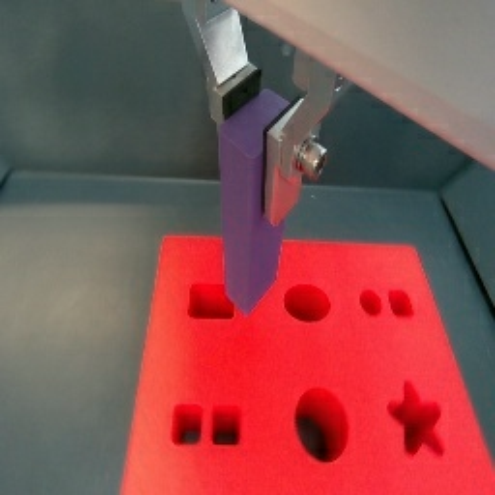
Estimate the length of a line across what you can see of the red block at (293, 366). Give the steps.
Real size ≈ 22.7 cm
Edge pixels: (142, 366), (457, 366)
Apparent size = 457 − 142 = 315 px
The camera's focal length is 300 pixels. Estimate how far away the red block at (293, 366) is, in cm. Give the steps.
Distance from the camera = focal length × real size ÷ apparent size = 300 × 22.7 ÷ 315 = 21.6 cm
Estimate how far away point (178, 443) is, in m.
0.203
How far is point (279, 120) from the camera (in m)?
0.120
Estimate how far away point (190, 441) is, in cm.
21.4
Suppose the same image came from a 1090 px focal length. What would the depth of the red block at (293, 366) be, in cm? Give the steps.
Distance from the camera = focal length × real size ÷ apparent size = 1090 × 22.7 ÷ 315 = 78.5 cm
